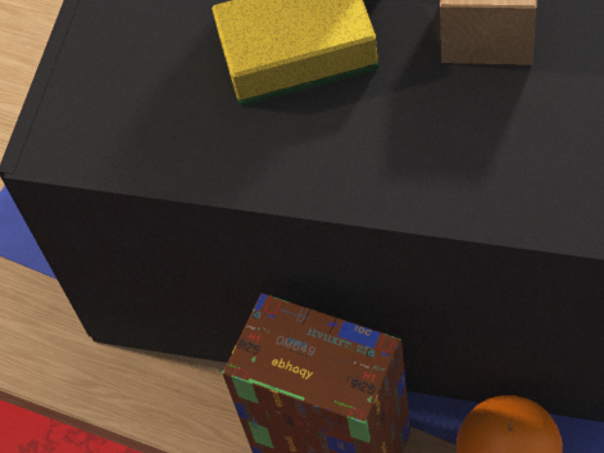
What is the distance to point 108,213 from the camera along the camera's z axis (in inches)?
33.52

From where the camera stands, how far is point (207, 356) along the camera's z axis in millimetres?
1015

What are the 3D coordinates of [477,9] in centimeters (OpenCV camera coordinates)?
(10.4, -12.8, 80.0)

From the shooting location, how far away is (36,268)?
1079 millimetres

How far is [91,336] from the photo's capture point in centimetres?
103.2

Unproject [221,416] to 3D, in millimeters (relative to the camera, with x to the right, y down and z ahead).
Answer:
(-60, 140, 999)

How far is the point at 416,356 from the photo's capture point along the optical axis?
3.065 ft

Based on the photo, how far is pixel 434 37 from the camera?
86.0 cm

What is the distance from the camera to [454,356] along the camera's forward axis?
92.1 centimetres

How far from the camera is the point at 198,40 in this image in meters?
0.880

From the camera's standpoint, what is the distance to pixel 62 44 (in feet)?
2.919

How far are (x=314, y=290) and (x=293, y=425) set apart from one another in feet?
0.289

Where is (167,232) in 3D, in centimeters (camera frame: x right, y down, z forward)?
(-8.5, 0.4, 85.6)
